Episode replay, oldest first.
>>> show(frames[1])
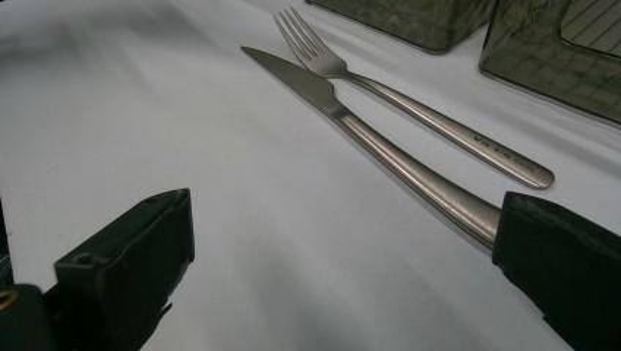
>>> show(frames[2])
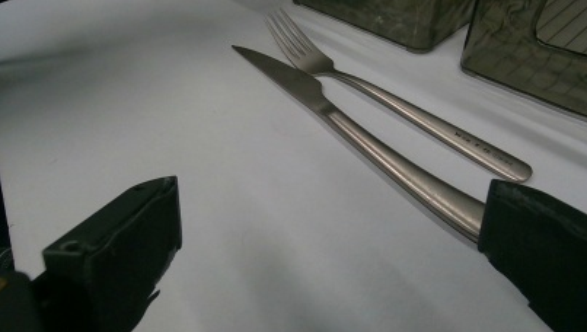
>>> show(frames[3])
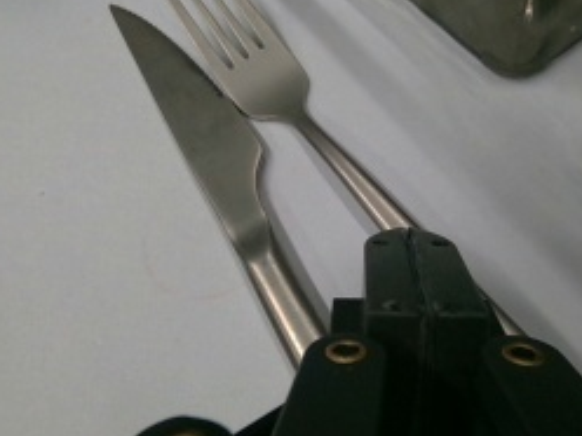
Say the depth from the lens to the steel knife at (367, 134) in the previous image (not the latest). roughly 17.2cm
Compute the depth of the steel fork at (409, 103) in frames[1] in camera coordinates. roughly 18.0cm
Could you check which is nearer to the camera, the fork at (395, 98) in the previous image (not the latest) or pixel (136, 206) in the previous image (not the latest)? pixel (136, 206) in the previous image (not the latest)
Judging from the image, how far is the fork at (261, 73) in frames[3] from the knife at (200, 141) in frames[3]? roughly 2.9cm
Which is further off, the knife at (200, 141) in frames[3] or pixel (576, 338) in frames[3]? the knife at (200, 141) in frames[3]
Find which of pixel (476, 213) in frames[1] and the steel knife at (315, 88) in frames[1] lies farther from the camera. the steel knife at (315, 88) in frames[1]
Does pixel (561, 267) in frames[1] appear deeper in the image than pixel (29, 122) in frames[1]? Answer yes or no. no
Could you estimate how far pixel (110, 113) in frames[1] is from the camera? roughly 22.5cm
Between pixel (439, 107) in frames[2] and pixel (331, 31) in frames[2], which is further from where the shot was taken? pixel (331, 31) in frames[2]
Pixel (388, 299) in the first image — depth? roughly 12.0cm
